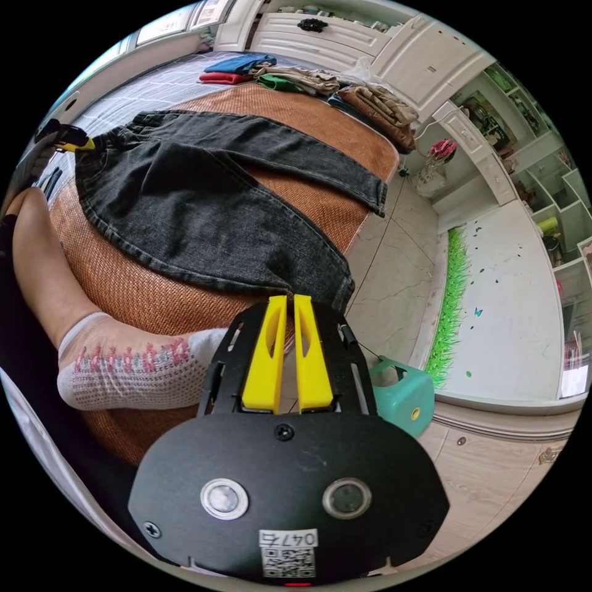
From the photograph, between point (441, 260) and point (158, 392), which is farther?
point (441, 260)

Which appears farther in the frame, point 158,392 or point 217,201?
point 217,201

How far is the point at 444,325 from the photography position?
0.897 metres

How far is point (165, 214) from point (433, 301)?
1528 mm

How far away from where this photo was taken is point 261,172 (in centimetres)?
26.6

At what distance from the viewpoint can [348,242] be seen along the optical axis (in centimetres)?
30.3

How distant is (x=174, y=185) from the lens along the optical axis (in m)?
0.197

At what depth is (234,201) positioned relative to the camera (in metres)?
0.231

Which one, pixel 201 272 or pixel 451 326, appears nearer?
pixel 201 272

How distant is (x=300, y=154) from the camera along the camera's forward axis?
0.294 metres

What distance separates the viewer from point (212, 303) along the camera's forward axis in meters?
0.195

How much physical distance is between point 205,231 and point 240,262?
0.071 meters

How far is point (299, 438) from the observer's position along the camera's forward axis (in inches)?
1.71

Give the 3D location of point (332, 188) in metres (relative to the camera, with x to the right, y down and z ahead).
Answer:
(0.071, -0.227, 0.303)

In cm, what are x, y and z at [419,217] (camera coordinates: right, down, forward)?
(116.1, -79.5, 130.8)

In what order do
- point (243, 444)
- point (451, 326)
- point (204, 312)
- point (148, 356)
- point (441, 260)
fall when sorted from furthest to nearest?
point (441, 260), point (451, 326), point (204, 312), point (148, 356), point (243, 444)

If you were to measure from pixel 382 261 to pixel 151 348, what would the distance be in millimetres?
1209

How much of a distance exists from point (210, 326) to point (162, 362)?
7.4cm

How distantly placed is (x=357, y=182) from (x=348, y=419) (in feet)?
1.431

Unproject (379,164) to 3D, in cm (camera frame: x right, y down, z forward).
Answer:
(26.2, -43.5, 41.7)

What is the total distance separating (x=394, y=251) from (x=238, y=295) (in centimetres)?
124.1

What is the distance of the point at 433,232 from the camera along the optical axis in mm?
1351

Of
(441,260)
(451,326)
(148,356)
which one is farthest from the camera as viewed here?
(441,260)
